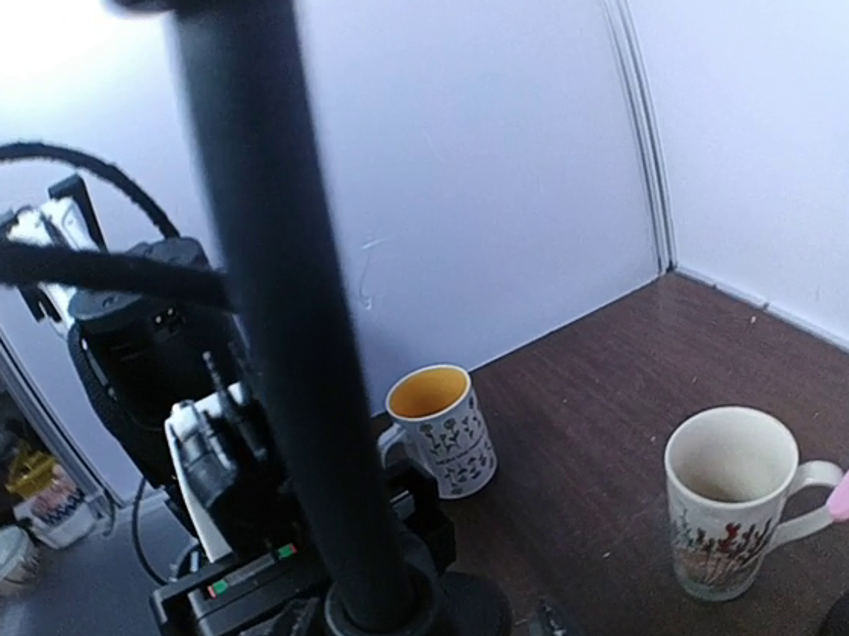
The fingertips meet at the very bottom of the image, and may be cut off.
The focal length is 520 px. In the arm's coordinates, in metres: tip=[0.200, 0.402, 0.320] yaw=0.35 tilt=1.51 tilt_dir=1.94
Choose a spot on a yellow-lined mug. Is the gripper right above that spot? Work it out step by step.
Yellow-lined mug: pixel (440, 427)
Going straight down, the gripper lands: below the image
Gap right in the image ≈ -0.040 m
Gap up in the image ≈ 0.332 m
Image right, in the arm's axes = (cos(yaw), sin(yaw)) = (cos(0.35), sin(0.35)) = (0.939, 0.343)
Image up, in the arm's axes = (-sin(yaw), cos(yaw)) = (-0.343, 0.939)
Move = gap right × image right + gap up × image up = -0.040 × (0.939, 0.343) + 0.332 × (-0.343, 0.939) = (-0.151, 0.298) m
Goal = tip + move = (0.200, 0.402) + (-0.151, 0.298) = (0.049, 0.700) m
Distance to move = √((-0.151)² + 0.298²) = 0.334 m
Lined up (within 0.02 m)? 0.334 ≥ 0.02, so no
